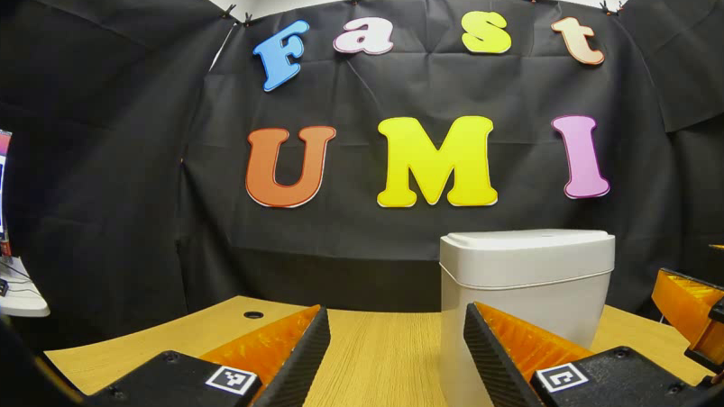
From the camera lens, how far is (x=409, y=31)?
83.2cm

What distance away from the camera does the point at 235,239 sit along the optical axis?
0.833 metres

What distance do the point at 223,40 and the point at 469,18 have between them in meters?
0.960

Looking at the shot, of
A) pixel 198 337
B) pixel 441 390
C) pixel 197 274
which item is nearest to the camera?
pixel 441 390

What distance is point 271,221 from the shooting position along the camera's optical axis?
0.826m

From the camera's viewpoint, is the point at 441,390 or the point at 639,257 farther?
the point at 639,257

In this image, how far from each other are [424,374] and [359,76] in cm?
93.6

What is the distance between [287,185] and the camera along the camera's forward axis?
0.847 m

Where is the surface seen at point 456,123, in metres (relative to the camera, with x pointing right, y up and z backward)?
(0.276, 0.268, -0.786)

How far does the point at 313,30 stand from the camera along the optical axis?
2.929ft

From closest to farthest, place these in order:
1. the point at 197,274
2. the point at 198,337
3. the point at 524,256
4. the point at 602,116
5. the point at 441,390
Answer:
the point at 524,256, the point at 441,390, the point at 198,337, the point at 602,116, the point at 197,274

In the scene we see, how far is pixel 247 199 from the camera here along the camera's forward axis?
847mm

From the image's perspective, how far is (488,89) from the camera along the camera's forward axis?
0.773 metres

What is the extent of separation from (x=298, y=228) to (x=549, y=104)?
0.888 metres

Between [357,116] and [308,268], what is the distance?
535 mm

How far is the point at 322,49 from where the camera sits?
2.904 feet

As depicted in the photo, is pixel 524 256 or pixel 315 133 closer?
pixel 524 256

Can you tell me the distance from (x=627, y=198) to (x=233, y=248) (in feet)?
4.022

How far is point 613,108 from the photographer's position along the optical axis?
1.966ft

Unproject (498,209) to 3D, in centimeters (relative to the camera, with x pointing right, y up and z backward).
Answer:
(38.6, -2.3, -75.5)

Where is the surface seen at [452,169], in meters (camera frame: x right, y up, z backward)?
(0.255, 0.108, -0.782)

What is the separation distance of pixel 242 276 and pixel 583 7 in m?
1.732

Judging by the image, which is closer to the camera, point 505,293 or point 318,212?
point 505,293
